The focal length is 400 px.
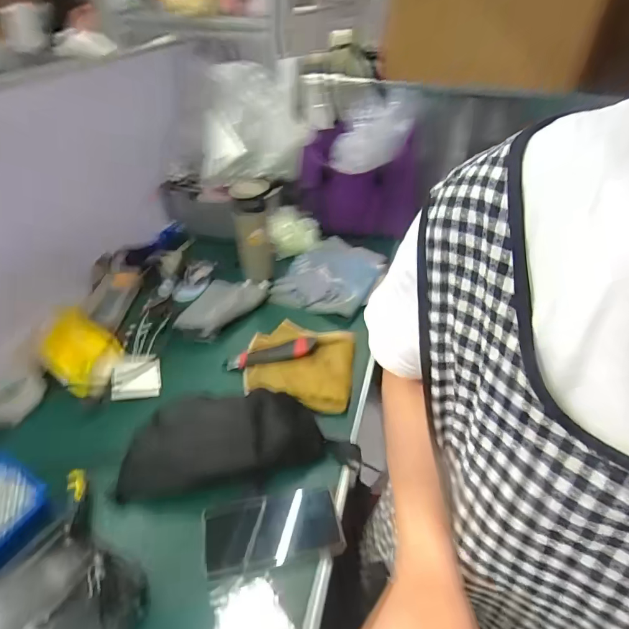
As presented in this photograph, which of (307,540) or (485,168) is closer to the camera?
(485,168)

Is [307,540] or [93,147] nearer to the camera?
[307,540]

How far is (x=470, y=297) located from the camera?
9.58 inches

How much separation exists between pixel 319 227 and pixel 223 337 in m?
0.364

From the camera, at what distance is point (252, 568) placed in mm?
449

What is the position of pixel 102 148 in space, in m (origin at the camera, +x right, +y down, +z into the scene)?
(-0.494, -0.386, 0.928)

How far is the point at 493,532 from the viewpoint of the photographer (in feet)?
0.776

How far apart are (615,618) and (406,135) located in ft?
2.918

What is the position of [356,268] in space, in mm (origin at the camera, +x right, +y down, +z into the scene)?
(93, -101, 885)

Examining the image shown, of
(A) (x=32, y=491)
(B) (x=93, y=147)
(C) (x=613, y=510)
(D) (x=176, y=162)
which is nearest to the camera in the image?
(C) (x=613, y=510)

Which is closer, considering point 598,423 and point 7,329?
point 598,423

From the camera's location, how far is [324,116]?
40.57 inches

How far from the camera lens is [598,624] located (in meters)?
0.218

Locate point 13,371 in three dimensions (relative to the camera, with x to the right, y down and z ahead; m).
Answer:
(-0.531, 0.100, 0.704)

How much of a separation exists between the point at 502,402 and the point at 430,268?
0.093m

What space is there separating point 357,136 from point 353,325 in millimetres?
421

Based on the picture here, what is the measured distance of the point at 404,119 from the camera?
2.923 feet

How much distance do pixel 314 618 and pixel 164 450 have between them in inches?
9.75

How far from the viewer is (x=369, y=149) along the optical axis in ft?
2.940

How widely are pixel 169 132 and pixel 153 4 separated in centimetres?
39.7

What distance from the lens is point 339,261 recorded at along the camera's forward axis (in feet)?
2.981

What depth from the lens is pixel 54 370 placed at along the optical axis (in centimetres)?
63.3

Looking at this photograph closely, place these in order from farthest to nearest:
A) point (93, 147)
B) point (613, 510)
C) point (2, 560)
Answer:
point (93, 147) > point (2, 560) > point (613, 510)
